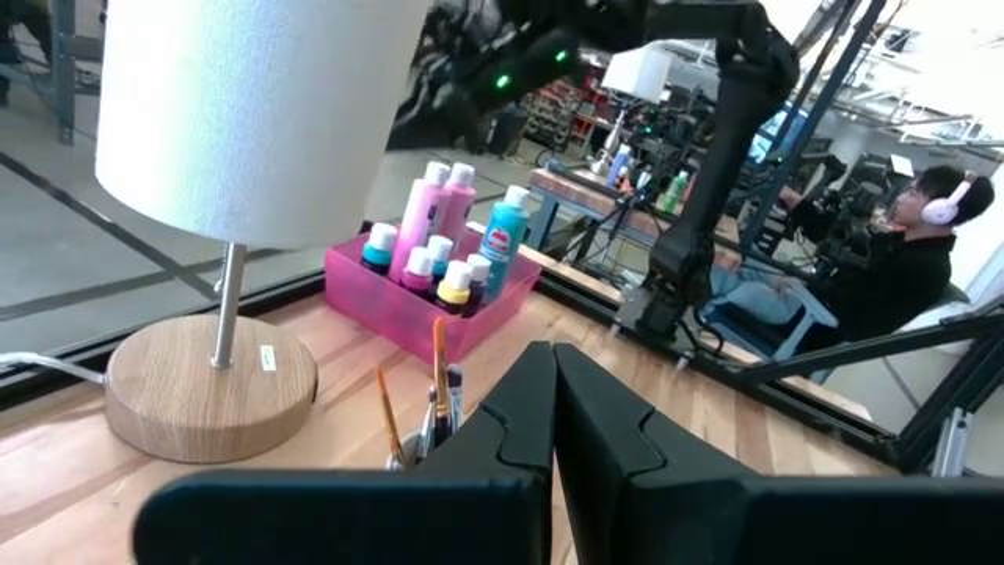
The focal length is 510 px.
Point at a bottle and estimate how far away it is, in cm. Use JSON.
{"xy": [510, 218], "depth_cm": 65.8}
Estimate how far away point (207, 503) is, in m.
0.03
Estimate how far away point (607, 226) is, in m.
1.83
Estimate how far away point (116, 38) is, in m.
0.24
